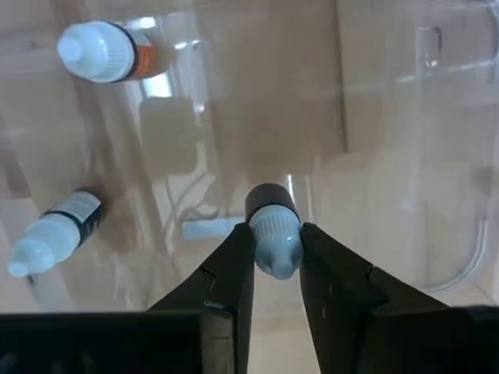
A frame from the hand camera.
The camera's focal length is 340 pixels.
The camera is separated from the small bottle @ (x=62, y=228) by 5 in.
The distance between the lens and the white cap @ (x=47, y=244) is 5 in.
